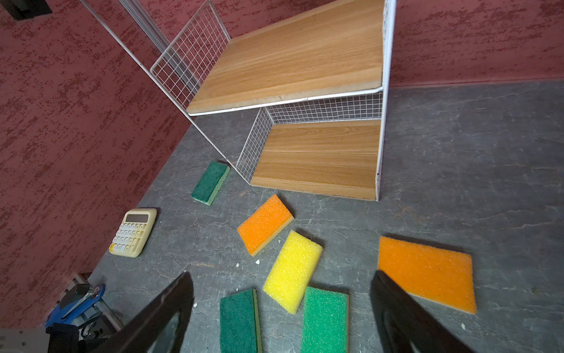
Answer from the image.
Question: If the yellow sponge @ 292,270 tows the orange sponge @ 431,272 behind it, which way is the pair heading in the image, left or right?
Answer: left

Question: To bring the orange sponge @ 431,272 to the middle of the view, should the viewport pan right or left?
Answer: right

